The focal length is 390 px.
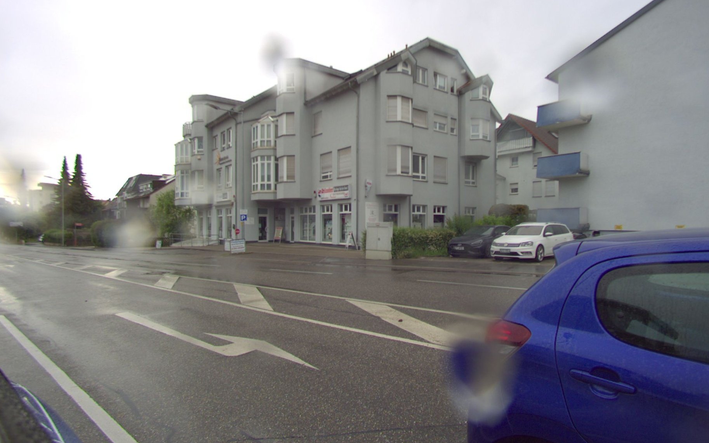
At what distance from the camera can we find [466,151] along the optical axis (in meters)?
27.1

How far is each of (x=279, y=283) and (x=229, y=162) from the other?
2151cm

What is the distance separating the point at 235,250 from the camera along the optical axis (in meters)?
21.8

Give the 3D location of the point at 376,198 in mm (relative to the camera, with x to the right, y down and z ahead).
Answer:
(1289, -1309, 22702)

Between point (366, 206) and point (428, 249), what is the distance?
5.37 meters

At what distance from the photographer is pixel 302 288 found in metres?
9.47

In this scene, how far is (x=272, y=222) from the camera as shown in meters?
30.0

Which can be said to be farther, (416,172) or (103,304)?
(416,172)

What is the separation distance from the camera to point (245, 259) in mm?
19055

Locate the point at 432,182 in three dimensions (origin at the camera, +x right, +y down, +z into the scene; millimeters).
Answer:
(5211, -2518, 25714)

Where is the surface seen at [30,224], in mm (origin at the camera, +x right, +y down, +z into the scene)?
(-62682, 635, 74930)

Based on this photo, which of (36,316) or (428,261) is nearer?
(36,316)

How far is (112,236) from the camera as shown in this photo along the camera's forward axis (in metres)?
39.1

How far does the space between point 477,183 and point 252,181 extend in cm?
1657

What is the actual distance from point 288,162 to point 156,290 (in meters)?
17.1

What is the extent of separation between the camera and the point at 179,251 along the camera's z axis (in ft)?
93.1

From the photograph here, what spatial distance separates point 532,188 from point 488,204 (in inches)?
452

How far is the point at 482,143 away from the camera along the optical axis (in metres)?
27.0

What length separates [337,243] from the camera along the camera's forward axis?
2380 centimetres

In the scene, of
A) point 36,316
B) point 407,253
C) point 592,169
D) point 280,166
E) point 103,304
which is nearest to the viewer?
point 36,316

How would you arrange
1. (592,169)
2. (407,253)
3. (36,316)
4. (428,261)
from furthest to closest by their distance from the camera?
(592,169) > (407,253) > (428,261) > (36,316)

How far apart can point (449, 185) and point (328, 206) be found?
336 inches

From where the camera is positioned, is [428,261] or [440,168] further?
[440,168]
